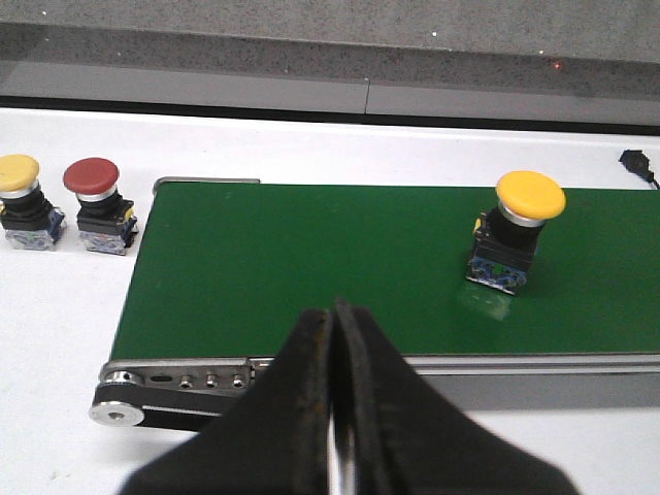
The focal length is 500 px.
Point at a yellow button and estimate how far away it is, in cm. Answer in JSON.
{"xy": [528, 193], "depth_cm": 30.3}
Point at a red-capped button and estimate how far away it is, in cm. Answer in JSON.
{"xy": [90, 175], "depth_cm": 37.6}
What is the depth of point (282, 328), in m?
0.304
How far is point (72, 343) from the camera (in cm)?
36.1
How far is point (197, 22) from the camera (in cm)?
51.1
